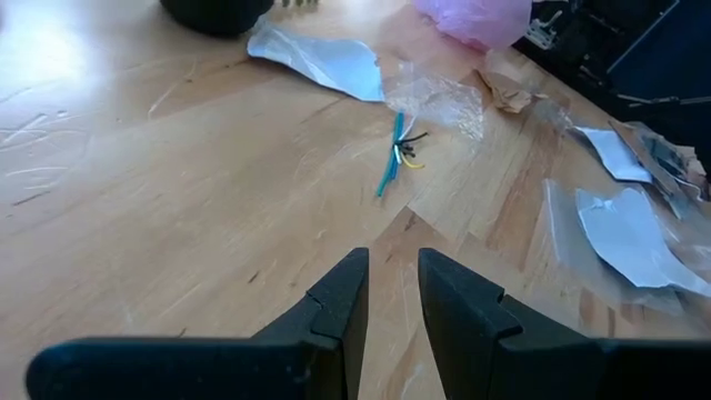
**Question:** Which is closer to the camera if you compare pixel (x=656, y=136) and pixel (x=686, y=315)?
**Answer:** Pixel (x=686, y=315)

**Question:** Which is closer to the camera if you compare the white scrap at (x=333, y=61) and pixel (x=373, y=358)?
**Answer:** Pixel (x=373, y=358)

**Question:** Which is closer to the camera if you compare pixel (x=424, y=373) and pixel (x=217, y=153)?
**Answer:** Pixel (x=424, y=373)

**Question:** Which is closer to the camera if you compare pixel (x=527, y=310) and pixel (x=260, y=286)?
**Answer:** Pixel (x=527, y=310)

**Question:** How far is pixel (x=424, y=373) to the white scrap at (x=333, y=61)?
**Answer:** About 239 millimetres

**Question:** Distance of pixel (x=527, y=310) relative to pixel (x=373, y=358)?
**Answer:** About 106 millimetres

